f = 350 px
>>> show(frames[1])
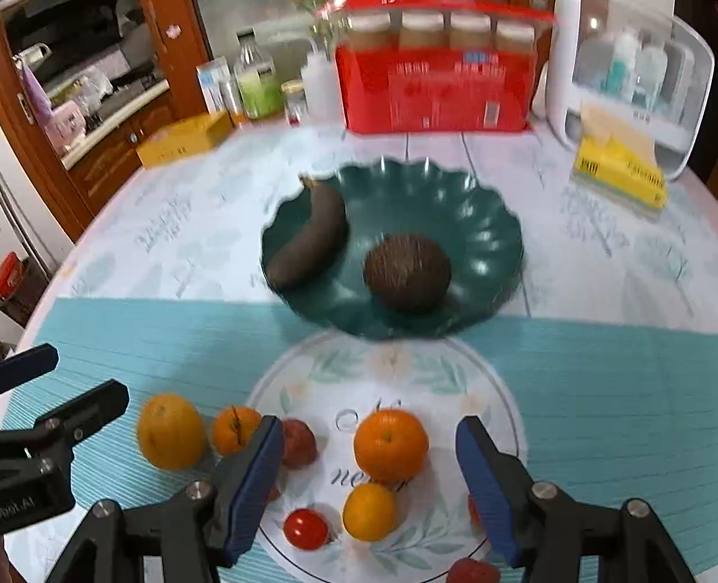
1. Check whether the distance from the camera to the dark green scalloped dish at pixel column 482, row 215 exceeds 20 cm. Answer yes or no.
Yes.
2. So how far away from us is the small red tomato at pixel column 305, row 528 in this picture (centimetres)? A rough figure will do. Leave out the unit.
16
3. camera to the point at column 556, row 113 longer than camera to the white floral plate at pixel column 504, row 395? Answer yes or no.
Yes.
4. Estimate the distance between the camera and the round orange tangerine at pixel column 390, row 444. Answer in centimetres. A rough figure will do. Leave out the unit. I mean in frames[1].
18
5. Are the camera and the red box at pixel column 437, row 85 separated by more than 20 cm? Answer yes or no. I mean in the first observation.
Yes.
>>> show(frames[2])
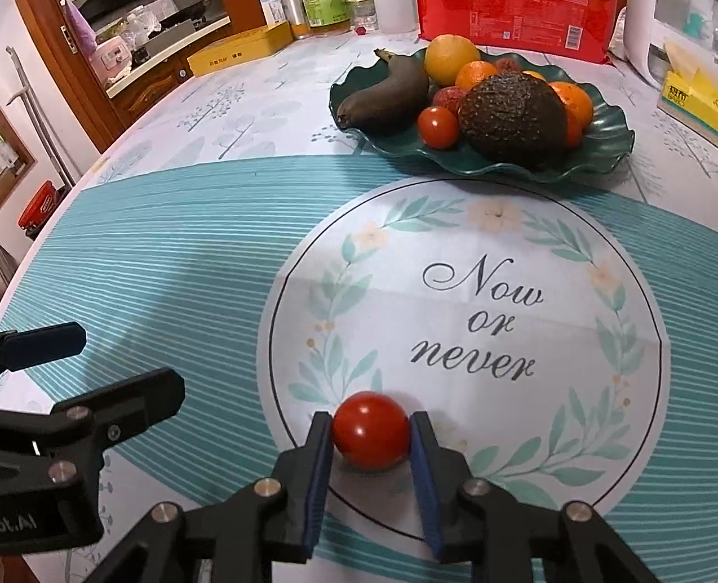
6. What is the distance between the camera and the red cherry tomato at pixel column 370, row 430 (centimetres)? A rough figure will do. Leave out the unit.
11
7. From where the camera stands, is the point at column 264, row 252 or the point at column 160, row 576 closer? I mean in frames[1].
point at column 160, row 576
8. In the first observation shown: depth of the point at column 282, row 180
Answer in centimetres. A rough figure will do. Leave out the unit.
44
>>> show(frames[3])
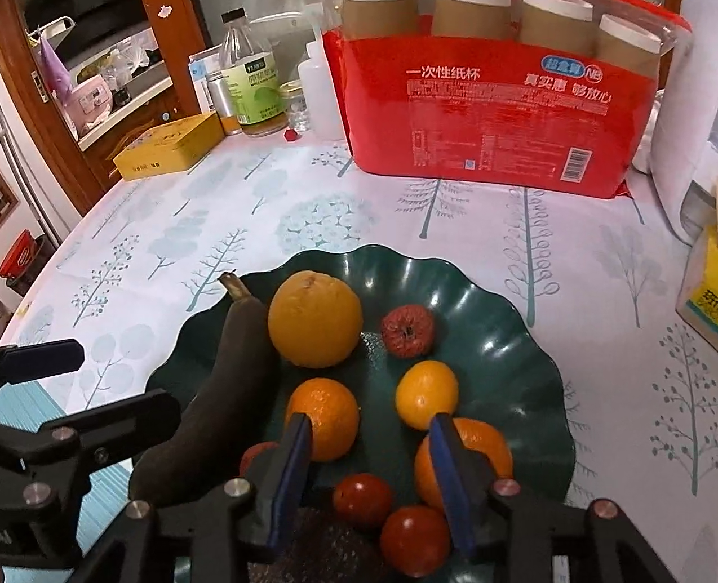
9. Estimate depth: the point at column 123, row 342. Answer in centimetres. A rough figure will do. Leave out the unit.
25
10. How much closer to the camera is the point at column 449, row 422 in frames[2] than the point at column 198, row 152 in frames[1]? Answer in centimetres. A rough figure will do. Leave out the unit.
44
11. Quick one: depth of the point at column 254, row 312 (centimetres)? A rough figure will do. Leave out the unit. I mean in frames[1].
30
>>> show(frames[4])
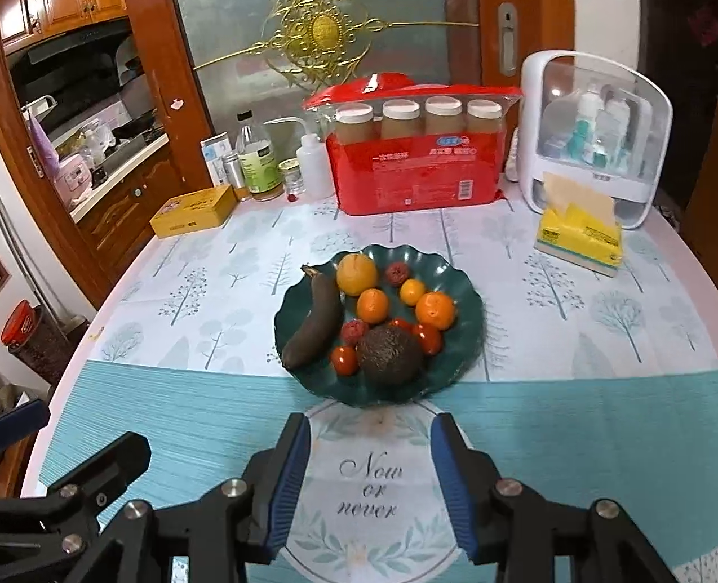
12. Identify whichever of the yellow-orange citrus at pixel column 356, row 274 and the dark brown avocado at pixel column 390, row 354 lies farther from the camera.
yellow-orange citrus
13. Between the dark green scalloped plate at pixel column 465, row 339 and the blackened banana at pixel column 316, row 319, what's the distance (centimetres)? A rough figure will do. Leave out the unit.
17
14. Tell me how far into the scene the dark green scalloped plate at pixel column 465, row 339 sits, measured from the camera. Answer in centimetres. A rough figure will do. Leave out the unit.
36
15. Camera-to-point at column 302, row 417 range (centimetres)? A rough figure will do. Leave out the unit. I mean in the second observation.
13
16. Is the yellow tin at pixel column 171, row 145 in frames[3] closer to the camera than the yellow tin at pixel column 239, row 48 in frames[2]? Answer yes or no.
Yes.
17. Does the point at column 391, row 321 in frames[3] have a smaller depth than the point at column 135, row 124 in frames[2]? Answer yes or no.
Yes.
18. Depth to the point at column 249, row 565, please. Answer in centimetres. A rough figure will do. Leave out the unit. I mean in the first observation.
16
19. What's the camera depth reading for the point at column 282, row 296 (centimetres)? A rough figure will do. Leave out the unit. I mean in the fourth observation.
47
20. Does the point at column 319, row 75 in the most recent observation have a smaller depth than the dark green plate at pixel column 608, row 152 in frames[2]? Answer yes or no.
No.
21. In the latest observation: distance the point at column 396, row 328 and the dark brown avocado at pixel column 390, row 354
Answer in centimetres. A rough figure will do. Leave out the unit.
3
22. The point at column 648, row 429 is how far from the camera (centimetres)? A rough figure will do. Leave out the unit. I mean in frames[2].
10
